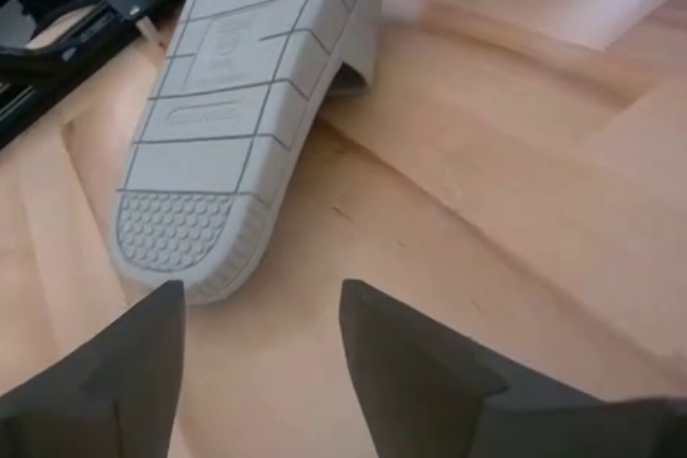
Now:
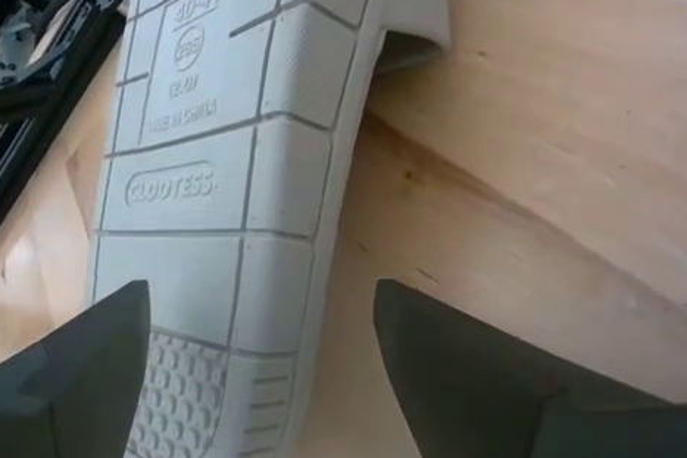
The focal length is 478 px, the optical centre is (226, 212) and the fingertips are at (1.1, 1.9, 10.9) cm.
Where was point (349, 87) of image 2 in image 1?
[320, 81]
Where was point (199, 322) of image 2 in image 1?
[214, 183]
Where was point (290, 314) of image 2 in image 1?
[272, 183]
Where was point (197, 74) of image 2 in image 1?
[232, 58]
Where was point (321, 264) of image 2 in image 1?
[290, 166]
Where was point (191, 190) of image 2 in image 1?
[218, 117]
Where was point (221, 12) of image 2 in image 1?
[254, 27]
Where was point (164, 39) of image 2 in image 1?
[208, 36]
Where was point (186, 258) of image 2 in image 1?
[208, 152]
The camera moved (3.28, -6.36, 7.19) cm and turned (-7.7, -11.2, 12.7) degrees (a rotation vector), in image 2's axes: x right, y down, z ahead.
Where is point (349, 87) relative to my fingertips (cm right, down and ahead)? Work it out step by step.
In image 1: (320, 81)
Lens distortion: small
With the camera's turn undone = (320, 81) rotated by (7.7, 11.2, -12.7) degrees = (386, -31)
Disparity in y = -31 - 87 = -118 px
Pixels from centre = -31 - 212 = -243 px
Depth = (focal length * move down - pixels from centre * move ahead) / disparity = (478 * (-6.36) - (-243) * 7.19) / (-118) = (-3040.08 - (-1747.17)) / (-118) = -1292.91 / (-118) = 11.0 cm
Right of the camera = (x - centre x) * depth / focal length = (349 - 226) * 11.0 / 478 = 2.8 cm
Down from the camera = (y - centre y) * depth / focal length = (87 - 212) * 11.0 / 478 = -2.9 cm
From the fingertips = (right, down, depth) - fingertips = (2.8, -2.9, 11.0) - (1.1, 1.9, 10.9) = (1.7, -4.8, 0.1) cm
If I closed now, would that point be between the fingertips? no
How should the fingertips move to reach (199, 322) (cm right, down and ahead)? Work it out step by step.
In image 1: (214, 183)
Lens distortion: small
With the camera's turn undone = (214, 183) rotated by (7.7, 11.2, -12.7) degrees = (295, 110)
Disparity in y = 110 - 322 = -212 px
Pixels from centre = 110 - 212 = -102 px
Depth = (focal length * move down - pixels from centre * move ahead) / disparity = (478 * (-6.36) - (-102) * 7.19) / (-212) = (-3040.08 - (-733.38)) / (-212) = -2306.7 / (-212) = 10.9 cm
Right of the camera = (x - centre x) * depth / focal length = (199 - 226) * 10.9 / 478 = -0.6 cm
Down from the camera = (y - centre y) * depth / focal length = (322 - 212) * 10.9 / 478 = 2.5 cm
From the fingertips = (right, down, depth) - fingertips = (-0.6, 2.5, 10.9) - (1.1, 1.9, 10.9) = (-1.7, 0.6, 0.0) cm
If I closed now, would that point be between the fingertips? yes
